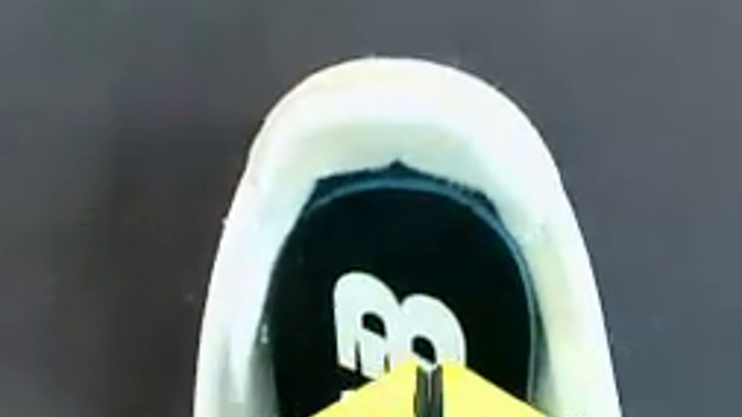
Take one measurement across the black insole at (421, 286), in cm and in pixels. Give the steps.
Real span ≈ 5.2 cm
Edges: (267, 301), (527, 276)
Span in the image = √((527 − 267)² + (301 − 276)²) = 261 px
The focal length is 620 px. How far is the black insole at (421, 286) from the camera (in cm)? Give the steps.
Depth = focal length × real span / span in the image = 620 × 5.2 / 261 = 12.4 cm
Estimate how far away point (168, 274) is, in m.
0.199
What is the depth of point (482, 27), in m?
0.227
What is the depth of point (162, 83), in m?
0.218
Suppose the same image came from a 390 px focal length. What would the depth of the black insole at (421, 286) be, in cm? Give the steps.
Depth = focal length × real span / span in the image = 390 × 5.2 / 261 = 7.8 cm
